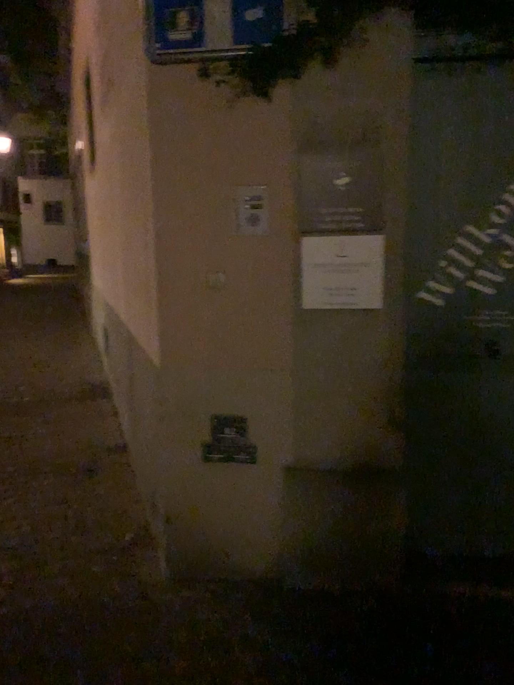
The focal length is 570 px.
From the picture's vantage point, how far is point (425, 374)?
93.0 inches

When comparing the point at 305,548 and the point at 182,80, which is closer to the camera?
the point at 182,80

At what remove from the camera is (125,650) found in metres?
2.01

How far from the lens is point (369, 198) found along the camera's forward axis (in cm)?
210

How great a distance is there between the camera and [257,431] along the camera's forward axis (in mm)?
2314

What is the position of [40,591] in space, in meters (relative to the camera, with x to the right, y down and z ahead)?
(-0.90, 1.07, 2.39)

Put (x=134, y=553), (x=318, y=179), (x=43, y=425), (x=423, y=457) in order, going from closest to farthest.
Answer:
(x=318, y=179)
(x=423, y=457)
(x=134, y=553)
(x=43, y=425)

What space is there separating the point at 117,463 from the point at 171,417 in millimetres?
1477

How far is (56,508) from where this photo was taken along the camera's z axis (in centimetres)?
309

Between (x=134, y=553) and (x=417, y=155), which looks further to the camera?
(x=134, y=553)

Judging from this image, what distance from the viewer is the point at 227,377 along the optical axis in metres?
2.30

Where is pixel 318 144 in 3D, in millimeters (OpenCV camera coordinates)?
(230, -697, 2094)

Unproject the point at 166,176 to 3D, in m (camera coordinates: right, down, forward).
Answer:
(-0.34, -0.61, 2.19)

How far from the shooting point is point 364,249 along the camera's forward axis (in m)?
2.13

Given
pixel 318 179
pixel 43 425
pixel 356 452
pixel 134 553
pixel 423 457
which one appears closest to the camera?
pixel 318 179

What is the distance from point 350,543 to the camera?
89.6 inches

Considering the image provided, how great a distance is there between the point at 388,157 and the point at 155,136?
874 millimetres

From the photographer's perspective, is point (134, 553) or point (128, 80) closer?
point (128, 80)

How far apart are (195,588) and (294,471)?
2.13 ft

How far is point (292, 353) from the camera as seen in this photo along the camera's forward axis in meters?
2.24

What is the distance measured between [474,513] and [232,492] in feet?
3.37

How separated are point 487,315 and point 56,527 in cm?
229

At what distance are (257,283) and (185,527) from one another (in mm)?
1080
